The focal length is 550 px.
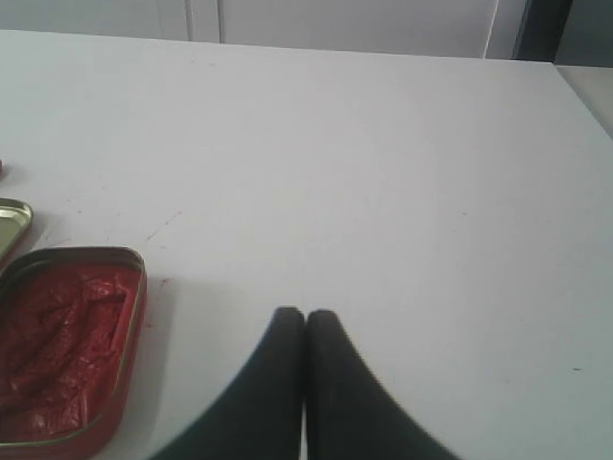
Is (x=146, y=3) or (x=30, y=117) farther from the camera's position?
(x=146, y=3)

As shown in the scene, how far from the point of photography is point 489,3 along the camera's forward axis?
72.4cm

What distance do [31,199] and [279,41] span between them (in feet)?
1.525

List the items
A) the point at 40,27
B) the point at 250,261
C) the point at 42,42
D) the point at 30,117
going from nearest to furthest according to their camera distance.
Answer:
the point at 250,261, the point at 30,117, the point at 42,42, the point at 40,27

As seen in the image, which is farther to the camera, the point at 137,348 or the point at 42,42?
the point at 42,42

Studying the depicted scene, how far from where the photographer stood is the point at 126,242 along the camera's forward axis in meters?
0.387

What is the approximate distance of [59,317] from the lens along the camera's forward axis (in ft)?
1.061

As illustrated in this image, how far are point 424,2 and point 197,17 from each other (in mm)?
314

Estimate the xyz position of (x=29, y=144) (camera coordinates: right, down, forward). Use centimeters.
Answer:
(-24.4, -7.6, 48.4)

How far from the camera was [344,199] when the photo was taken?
43.1cm

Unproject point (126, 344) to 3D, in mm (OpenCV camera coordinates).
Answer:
(-95, 61, 297)

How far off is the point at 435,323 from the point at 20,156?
0.368m

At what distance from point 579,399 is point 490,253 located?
0.379ft

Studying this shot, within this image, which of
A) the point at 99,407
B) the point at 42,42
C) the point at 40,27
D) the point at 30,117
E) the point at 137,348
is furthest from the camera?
the point at 40,27

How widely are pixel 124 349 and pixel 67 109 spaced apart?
1.093ft

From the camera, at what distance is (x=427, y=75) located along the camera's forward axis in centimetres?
62.4

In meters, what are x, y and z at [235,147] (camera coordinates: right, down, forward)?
(-0.063, -0.074, 0.488)

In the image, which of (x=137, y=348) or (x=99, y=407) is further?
(x=137, y=348)

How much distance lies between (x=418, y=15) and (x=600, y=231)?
0.448 metres

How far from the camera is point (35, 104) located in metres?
0.544

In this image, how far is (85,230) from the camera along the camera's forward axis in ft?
1.301

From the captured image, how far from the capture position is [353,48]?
0.773m

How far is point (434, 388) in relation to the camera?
30.1cm
